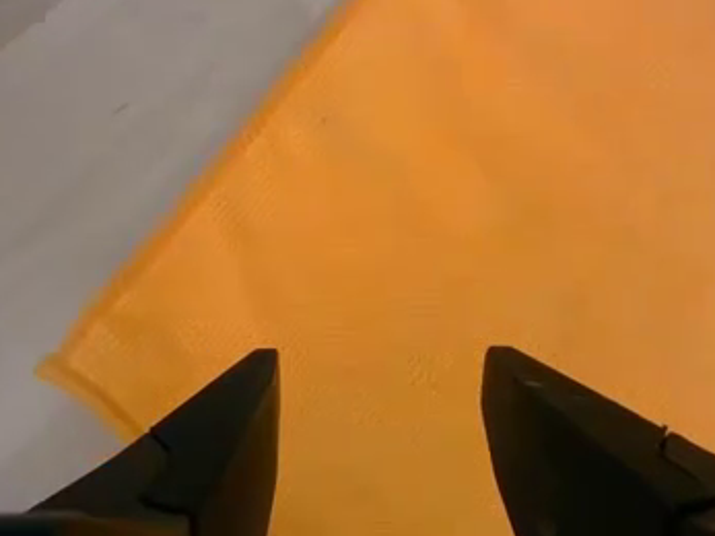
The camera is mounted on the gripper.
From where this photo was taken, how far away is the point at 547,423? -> 82 millimetres
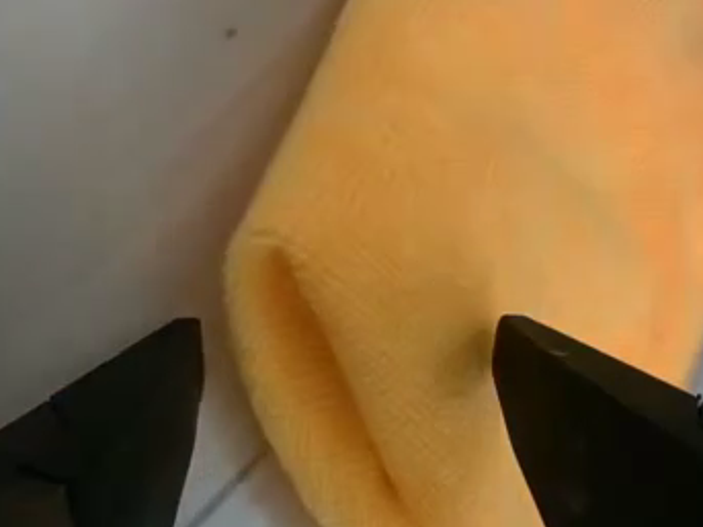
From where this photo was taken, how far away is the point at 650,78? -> 186 millimetres
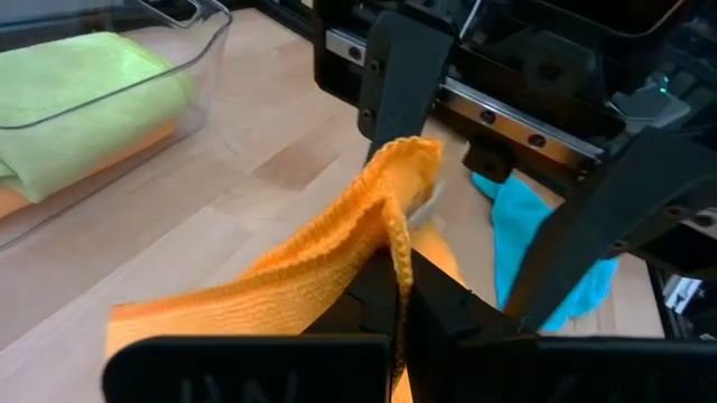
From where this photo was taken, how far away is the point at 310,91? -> 475 millimetres
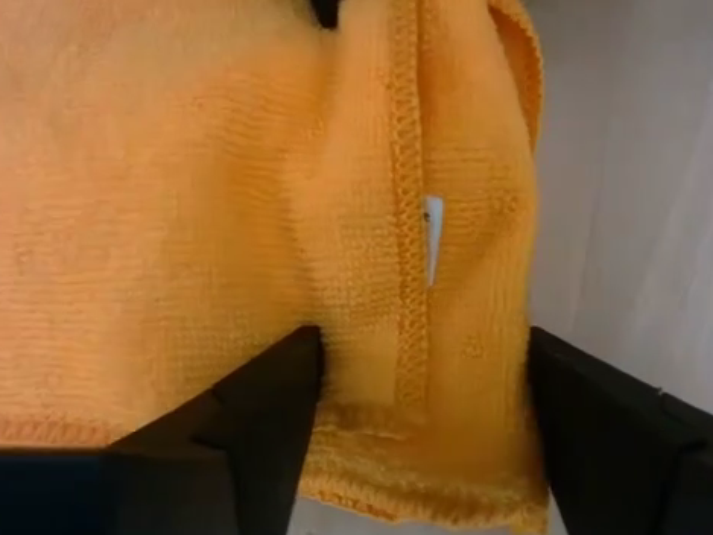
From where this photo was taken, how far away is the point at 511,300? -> 93 millimetres
